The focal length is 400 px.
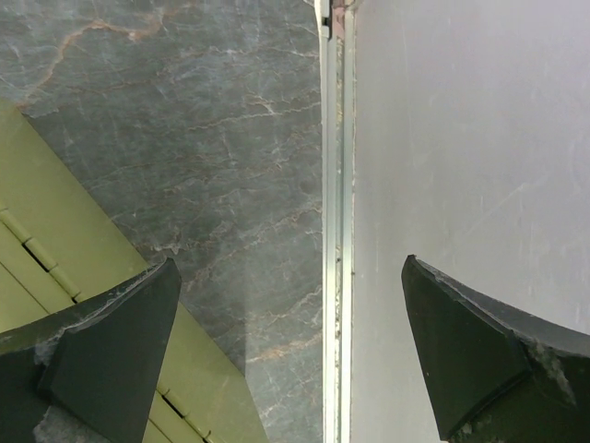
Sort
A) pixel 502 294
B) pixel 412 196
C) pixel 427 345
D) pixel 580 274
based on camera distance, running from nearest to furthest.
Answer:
pixel 427 345
pixel 580 274
pixel 502 294
pixel 412 196

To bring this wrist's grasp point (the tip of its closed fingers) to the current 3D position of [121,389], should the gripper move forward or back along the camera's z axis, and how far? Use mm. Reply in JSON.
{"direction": "back", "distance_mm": 51}

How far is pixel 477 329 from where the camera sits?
0.290ft

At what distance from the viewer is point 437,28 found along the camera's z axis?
0.26 metres

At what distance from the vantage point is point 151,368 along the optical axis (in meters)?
0.12

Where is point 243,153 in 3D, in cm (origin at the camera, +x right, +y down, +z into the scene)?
(-4.2, -5.6, 32.9)

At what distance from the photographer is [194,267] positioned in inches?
12.71

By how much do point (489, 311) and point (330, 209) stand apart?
0.899 feet

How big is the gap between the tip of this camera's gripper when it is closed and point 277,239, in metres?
0.19

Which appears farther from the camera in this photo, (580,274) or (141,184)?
(141,184)

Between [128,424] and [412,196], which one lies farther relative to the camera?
[412,196]

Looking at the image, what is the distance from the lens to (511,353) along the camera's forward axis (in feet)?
0.25

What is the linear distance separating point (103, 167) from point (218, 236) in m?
0.10

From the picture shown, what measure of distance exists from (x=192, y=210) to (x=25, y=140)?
4.77 inches

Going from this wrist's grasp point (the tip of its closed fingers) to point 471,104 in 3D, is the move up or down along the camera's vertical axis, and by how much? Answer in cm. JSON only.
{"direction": "up", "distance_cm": 8.6}

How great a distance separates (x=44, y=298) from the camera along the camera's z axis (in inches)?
5.09

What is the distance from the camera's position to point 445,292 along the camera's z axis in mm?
108

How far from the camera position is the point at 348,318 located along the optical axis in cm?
38.2

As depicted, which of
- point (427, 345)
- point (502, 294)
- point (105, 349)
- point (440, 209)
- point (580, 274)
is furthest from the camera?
point (440, 209)

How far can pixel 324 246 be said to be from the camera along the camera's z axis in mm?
355

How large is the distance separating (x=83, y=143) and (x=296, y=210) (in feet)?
0.57

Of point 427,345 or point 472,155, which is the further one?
point 472,155

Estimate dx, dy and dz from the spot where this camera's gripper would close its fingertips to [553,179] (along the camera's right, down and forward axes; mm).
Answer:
(123, -37, 36)

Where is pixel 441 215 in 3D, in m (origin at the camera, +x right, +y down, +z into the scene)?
(0.096, -0.004, 0.263)

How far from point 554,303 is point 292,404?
244 mm

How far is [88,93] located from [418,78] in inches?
9.49

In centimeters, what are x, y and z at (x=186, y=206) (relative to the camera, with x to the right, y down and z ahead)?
(-8.6, -1.2, 31.8)
